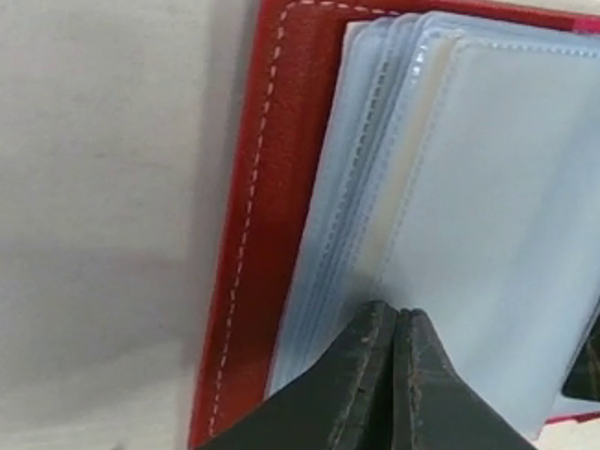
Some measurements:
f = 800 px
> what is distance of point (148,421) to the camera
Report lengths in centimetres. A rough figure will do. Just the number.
16
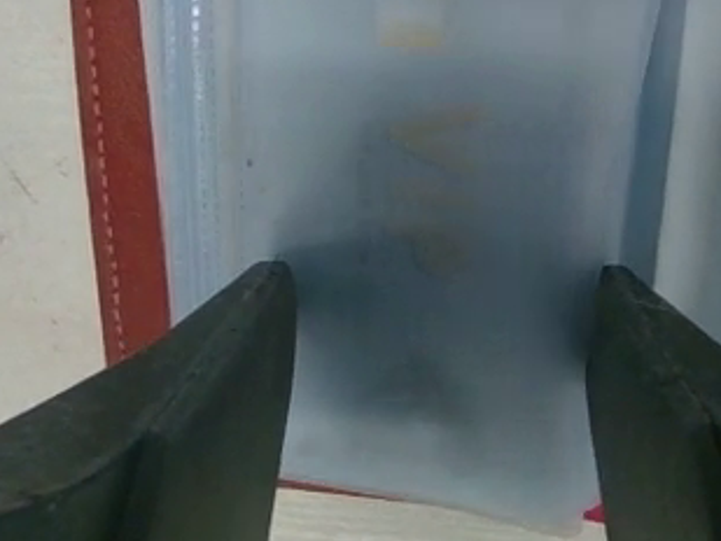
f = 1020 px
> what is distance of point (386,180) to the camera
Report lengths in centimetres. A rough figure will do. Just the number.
14
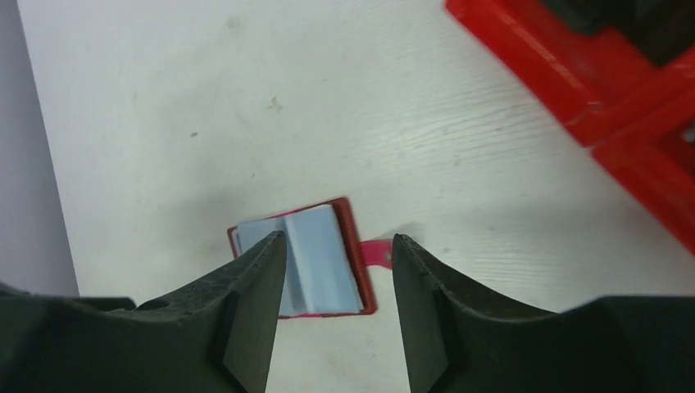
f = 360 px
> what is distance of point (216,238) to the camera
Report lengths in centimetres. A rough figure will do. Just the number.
41
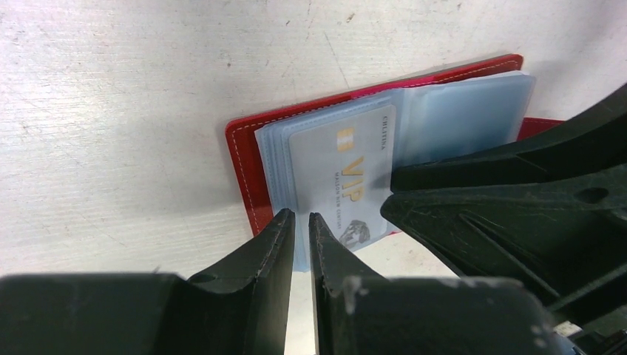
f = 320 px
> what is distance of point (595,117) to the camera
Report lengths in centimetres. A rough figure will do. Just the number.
14
